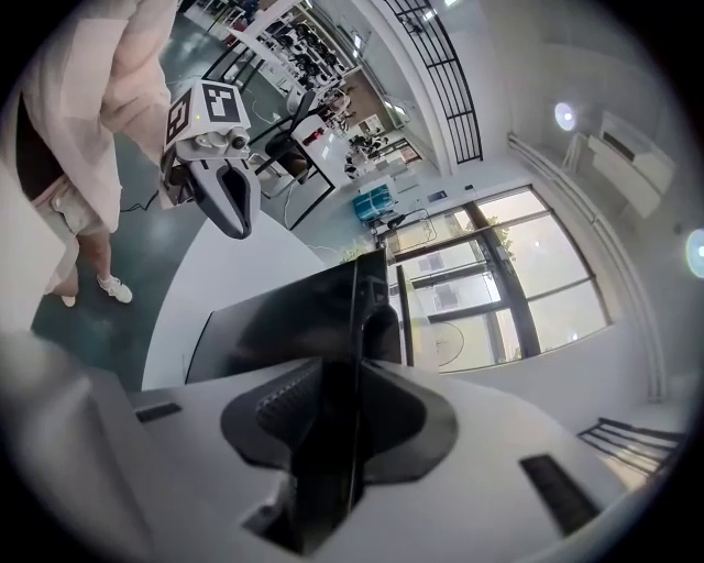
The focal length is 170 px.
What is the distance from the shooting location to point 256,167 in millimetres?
1562

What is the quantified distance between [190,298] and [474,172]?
5779mm

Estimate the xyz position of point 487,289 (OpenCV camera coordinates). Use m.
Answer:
(2.746, 0.204, 2.518)

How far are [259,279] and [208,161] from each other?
1.564 ft

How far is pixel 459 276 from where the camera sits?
2.946 metres

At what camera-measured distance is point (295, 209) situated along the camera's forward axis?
2.025m

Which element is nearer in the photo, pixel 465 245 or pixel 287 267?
pixel 287 267

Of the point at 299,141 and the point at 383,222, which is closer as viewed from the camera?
the point at 299,141

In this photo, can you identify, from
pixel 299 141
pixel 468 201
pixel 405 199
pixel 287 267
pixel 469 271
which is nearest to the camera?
pixel 287 267

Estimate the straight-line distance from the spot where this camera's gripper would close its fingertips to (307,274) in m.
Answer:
0.718

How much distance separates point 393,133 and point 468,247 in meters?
5.544

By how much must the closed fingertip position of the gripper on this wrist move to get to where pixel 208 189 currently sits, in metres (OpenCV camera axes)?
(-0.136, -0.149, 0.031)

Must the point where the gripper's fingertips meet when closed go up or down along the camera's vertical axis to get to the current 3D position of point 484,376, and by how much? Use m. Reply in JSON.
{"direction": "down", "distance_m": 1.427}

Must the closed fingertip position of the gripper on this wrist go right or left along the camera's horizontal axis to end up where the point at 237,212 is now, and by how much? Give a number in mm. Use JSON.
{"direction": "left", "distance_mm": 114}

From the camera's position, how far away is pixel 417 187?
424.7cm

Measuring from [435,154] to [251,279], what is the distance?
17.094 feet

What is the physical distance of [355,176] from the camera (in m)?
5.318

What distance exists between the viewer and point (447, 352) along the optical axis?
2488mm

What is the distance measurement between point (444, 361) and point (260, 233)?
10.577 ft

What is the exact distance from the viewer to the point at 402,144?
533.2 centimetres

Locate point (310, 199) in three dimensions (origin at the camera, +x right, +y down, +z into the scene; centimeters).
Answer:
(-46.9, -121.9, 238.6)

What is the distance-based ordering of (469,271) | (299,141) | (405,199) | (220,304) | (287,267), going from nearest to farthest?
(220,304), (287,267), (299,141), (469,271), (405,199)

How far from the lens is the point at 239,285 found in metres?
0.498

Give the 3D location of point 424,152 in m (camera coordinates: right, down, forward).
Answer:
(2.916, -4.470, 4.660)

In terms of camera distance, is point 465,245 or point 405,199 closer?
point 465,245

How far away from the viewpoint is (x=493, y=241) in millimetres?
2749

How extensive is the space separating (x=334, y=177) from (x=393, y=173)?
4145mm
